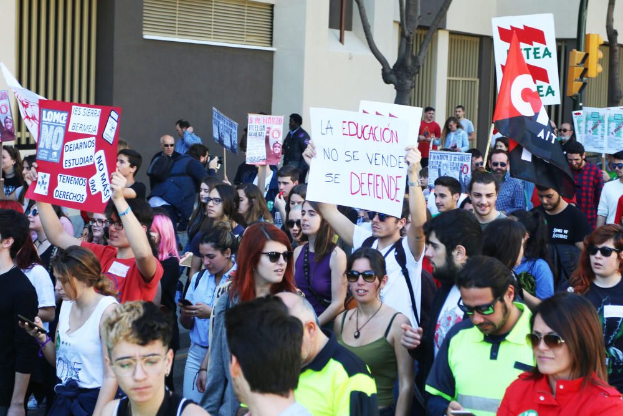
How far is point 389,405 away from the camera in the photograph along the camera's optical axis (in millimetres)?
8131

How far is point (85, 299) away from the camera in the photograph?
832 centimetres

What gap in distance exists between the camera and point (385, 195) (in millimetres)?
10321

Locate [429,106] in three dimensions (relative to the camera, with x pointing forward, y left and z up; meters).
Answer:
(40.76, -3.13, 2.69)

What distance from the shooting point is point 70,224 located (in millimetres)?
13181

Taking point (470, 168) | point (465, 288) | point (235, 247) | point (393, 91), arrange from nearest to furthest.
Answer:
1. point (465, 288)
2. point (235, 247)
3. point (470, 168)
4. point (393, 91)

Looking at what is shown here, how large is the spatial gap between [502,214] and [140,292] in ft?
14.5

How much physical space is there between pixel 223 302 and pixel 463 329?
4.89 feet

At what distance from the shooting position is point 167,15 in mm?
29456

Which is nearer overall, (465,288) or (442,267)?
(465,288)

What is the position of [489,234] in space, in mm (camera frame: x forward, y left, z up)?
(8690, -1004, -151)

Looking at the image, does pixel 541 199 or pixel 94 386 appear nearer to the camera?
pixel 94 386

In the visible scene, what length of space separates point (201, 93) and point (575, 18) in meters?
17.3

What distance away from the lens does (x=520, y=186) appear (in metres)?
16.4

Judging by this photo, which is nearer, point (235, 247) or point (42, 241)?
point (235, 247)

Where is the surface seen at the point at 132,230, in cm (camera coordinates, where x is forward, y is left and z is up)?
(904, 105, -13)

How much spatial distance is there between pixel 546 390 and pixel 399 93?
70.9 feet

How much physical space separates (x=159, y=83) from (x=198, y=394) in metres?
19.8

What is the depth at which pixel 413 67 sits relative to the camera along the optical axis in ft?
89.3

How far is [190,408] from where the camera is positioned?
234 inches

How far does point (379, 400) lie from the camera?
805 cm

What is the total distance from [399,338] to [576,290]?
159 centimetres

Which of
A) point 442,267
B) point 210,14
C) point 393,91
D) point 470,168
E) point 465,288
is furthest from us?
point 393,91
